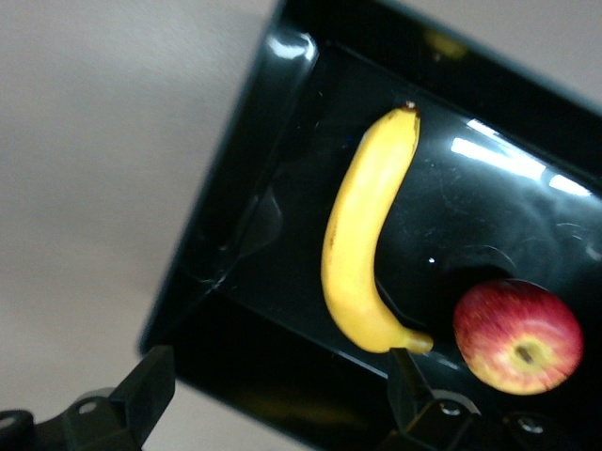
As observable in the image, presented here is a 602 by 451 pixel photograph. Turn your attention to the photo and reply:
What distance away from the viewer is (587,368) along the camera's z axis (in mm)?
288

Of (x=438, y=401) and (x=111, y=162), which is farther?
(x=111, y=162)

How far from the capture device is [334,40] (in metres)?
0.25

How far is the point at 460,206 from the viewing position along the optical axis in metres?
0.27

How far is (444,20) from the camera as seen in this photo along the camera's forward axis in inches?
9.61

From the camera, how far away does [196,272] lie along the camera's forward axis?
25.7 cm

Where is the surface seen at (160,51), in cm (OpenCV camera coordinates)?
(-10.9, -13.6, 27.5)

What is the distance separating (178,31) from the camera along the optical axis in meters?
0.27

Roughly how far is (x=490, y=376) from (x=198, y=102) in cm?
28.6

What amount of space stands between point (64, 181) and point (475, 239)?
345 millimetres

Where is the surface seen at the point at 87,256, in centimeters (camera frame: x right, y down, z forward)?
(-19.8, 2.5, 33.1)

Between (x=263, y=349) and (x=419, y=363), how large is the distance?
134 millimetres

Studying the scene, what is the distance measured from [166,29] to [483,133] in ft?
0.80

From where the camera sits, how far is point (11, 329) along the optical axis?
0.36 metres

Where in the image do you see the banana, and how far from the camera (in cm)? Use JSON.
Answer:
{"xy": [361, 253], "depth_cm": 25.0}

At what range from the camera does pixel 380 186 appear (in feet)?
0.78

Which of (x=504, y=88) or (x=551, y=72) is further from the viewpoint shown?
(x=551, y=72)
